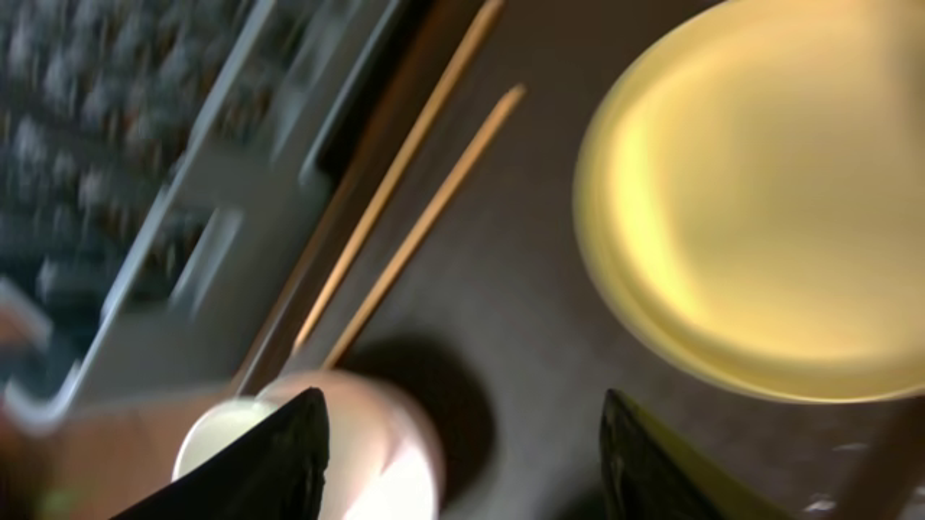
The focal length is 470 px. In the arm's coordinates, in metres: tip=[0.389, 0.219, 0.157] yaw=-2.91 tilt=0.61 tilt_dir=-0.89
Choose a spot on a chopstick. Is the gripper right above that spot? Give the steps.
Chopstick: at (509, 101)
Where the gripper would land: (549, 358)
Error right in the picture ≈ -0.019 m
Error up in the picture ≈ 0.142 m
Picture right, in the arm's axes = (cos(yaw), sin(yaw)) = (cos(-2.91), sin(-2.91)) = (-0.973, -0.230)
Picture up, in the arm's axes = (-sin(yaw), cos(yaw)) = (0.230, -0.973)
Move = error right × picture right + error up × picture up = -0.019 × (-0.973, -0.230) + 0.142 × (0.230, -0.973) = (0.051, -0.134) m
Target = tip + move = (0.389, 0.219) + (0.051, -0.134) = (0.440, 0.085) m
Length of the move = √(0.051² + (-0.134)²) = 0.143 m
Lined up (within 0.02 m)? 0.143 ≥ 0.02, so no
